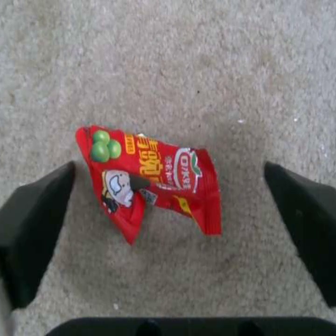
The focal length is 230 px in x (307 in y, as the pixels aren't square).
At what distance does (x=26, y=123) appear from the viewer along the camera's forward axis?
0.122m

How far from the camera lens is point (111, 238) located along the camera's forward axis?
0.406 feet

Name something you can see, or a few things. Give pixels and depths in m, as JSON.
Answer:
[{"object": "carpet", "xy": [205, 61], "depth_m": 0.139}]

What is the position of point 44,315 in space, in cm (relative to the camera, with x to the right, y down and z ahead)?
(-6.6, 5.9, 11.6)

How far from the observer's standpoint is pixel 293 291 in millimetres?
134

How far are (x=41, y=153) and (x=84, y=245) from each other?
1.79 inches

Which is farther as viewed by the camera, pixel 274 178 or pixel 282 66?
pixel 282 66

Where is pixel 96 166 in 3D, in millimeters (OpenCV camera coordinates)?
(-34, -1, 108)

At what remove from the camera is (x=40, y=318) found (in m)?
0.116

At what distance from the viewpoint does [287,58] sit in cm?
14.6

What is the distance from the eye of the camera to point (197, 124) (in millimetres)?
135

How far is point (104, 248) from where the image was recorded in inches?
4.84

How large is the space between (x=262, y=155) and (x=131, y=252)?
0.087 m

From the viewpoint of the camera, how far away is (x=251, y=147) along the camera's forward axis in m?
0.138

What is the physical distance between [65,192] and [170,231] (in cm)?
5.8

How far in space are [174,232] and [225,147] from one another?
48mm
